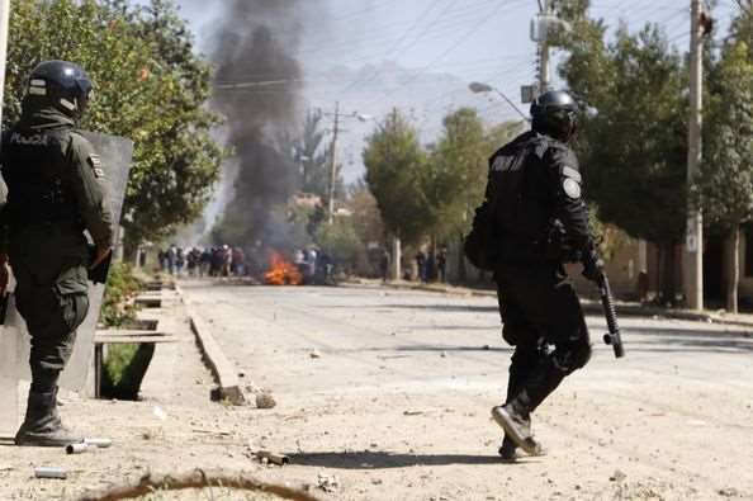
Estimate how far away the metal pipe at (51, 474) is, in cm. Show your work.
Edges: (33, 472), (68, 473)
Physical size ≈ 13.8 cm
Size in the image = √((68 − 33)² + (473 − 472)²) = 35 px
Focal length ≈ 1260 px
Distance from the camera = focal length × physical size ÷ size in the image = 1260 × 13.8 ÷ 35 = 496.8 cm
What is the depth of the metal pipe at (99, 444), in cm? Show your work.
Edges: (84, 442), (112, 443)
Physical size ≈ 13.3 cm
Size in the image = √((112 − 84)² + (443 − 442)²) = 28 px
Distance from the camera = focal length × physical size ÷ size in the image = 1260 × 13.3 ÷ 28 = 598.5 cm
